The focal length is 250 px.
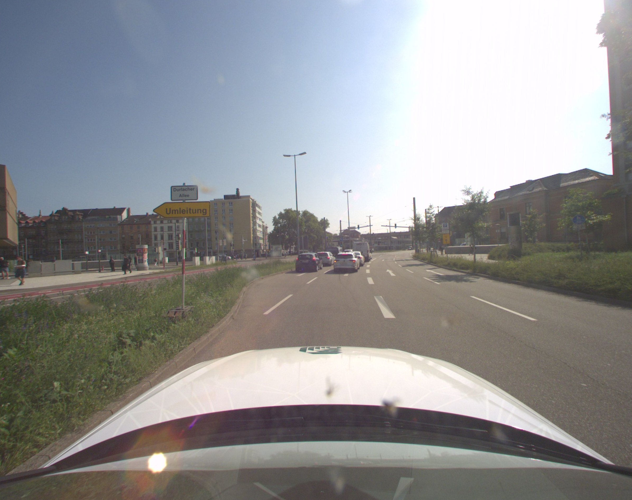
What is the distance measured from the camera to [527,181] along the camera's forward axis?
5354 centimetres

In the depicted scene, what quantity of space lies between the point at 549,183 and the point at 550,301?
190ft

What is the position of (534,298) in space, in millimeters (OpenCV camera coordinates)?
(6582, 1429, 7651)

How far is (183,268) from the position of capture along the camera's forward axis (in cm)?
2688

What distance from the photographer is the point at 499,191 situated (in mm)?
59261

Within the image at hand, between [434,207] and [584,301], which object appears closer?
[584,301]

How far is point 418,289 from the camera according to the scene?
1002cm

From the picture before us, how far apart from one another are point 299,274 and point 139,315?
492 inches

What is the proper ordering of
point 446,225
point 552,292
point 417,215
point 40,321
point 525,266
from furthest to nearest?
1. point 417,215
2. point 446,225
3. point 525,266
4. point 552,292
5. point 40,321

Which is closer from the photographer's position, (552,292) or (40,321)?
(40,321)

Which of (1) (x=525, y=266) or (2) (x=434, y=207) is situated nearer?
(1) (x=525, y=266)

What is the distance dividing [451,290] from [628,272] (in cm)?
436

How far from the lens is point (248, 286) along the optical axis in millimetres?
11151

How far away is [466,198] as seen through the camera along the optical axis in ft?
55.4

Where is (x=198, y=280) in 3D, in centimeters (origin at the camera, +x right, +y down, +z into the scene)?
(-533, 135, 1154)

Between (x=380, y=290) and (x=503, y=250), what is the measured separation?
20.6m

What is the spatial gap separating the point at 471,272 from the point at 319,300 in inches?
459

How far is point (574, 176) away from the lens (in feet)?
146

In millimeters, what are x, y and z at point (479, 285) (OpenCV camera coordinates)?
(6704, 1435, 10452)

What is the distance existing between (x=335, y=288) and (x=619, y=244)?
26.5 m

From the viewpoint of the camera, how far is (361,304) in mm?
7230

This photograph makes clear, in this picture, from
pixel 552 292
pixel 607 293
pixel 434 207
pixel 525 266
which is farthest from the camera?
pixel 434 207

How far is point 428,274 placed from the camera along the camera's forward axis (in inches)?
614
